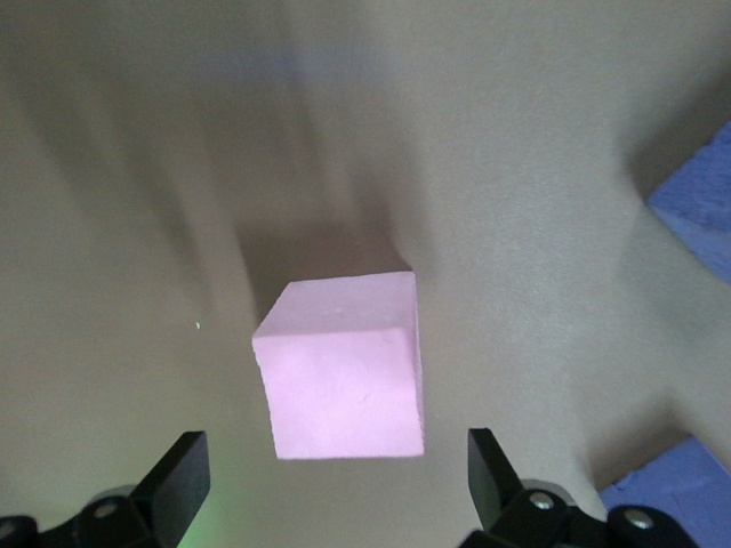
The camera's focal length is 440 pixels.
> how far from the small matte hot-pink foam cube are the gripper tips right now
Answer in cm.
3.6 cm
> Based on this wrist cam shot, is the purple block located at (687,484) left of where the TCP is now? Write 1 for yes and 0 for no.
0
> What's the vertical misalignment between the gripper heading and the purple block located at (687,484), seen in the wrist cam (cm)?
5.2 cm down
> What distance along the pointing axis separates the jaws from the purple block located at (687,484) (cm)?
5.0 cm
